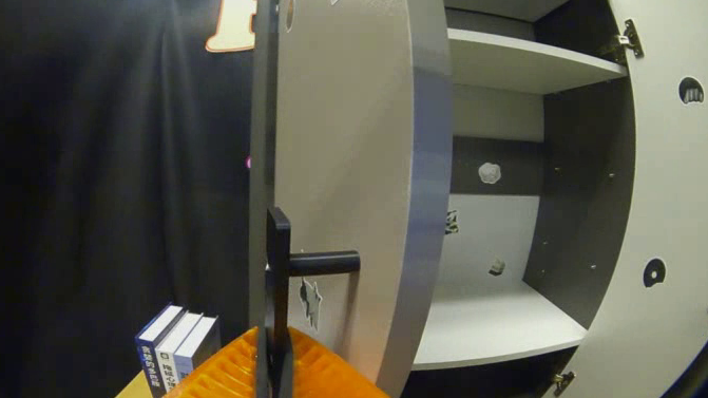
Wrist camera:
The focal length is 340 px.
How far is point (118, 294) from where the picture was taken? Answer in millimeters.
726 mm

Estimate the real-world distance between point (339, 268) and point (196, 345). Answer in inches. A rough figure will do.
21 in

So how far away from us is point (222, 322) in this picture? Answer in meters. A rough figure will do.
0.99 m

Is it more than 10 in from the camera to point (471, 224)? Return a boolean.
true

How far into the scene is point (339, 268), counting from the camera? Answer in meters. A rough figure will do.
0.13 m

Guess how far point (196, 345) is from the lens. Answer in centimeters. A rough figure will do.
50 cm

